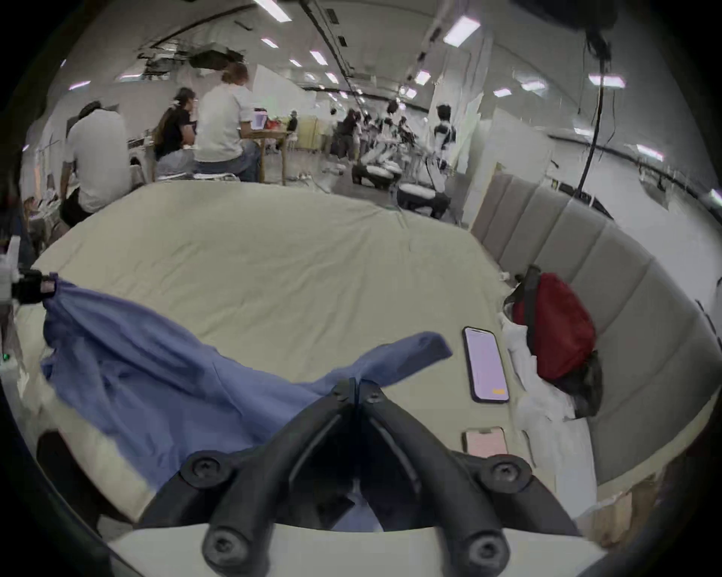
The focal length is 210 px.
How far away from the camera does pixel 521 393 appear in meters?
0.29

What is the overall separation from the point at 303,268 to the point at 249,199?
0.51 metres

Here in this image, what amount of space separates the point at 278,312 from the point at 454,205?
11.037 ft

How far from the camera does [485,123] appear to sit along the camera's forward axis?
6.806ft

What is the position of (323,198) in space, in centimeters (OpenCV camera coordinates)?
(-16.0, -38.7, 85.1)

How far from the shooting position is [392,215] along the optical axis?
33.38 inches

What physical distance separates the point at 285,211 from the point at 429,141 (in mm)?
2403

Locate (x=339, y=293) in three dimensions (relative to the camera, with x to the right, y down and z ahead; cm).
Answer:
(-4.0, 0.8, 40.5)

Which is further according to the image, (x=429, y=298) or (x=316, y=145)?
(x=316, y=145)

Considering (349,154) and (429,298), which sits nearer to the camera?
(429,298)

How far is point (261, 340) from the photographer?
28.7cm

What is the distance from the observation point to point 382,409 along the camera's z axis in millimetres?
76

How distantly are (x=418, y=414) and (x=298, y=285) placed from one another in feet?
0.99

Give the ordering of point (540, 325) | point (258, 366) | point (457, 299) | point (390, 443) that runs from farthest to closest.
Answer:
point (457, 299) → point (540, 325) → point (258, 366) → point (390, 443)

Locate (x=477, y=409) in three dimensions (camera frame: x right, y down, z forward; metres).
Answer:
(0.180, 0.186, 0.266)

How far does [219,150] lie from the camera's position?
989 mm

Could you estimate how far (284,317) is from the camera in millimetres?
329

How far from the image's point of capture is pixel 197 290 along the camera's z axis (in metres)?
0.32

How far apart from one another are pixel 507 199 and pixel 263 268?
0.86m

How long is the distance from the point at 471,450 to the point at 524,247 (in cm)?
62.3

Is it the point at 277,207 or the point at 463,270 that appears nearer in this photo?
the point at 463,270

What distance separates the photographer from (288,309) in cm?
34.5

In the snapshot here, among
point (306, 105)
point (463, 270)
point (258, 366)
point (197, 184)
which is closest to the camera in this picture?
point (258, 366)
